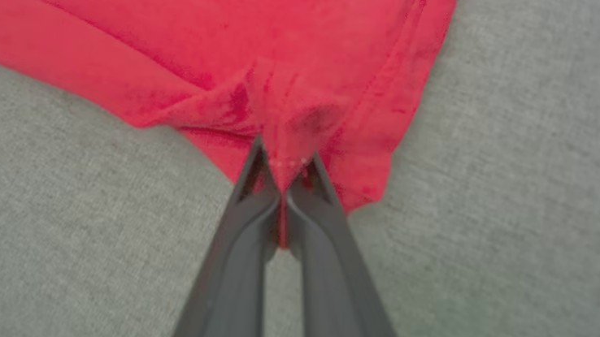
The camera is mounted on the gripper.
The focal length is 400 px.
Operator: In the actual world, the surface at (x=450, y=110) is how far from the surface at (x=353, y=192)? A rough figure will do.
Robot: Around 5 cm.
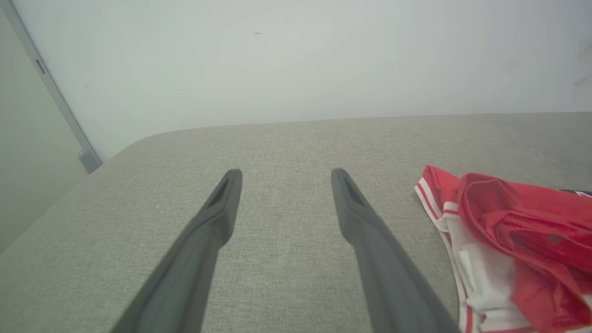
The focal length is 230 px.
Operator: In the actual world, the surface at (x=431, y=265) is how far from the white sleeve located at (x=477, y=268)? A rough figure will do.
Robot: Around 4 cm.
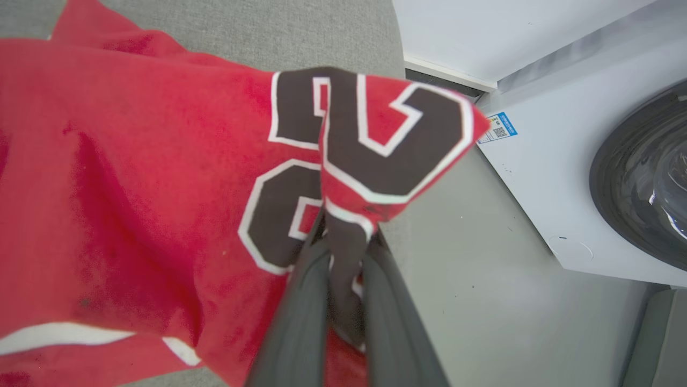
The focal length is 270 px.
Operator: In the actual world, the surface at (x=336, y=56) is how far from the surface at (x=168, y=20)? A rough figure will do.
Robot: Around 11 cm.
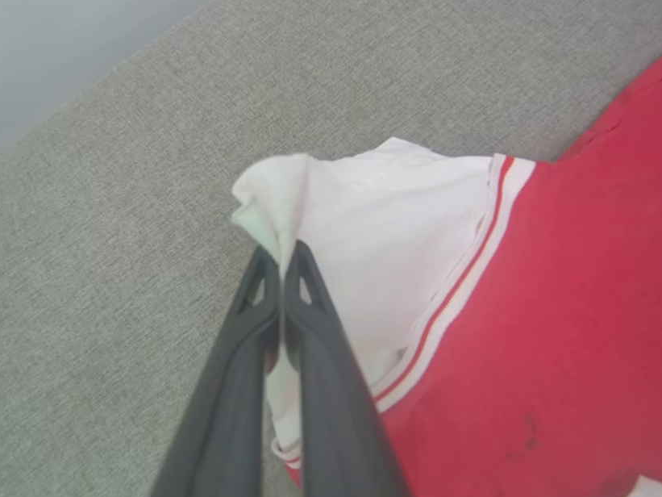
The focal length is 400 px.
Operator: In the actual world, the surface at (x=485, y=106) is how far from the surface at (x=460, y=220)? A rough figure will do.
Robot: Around 7 cm.
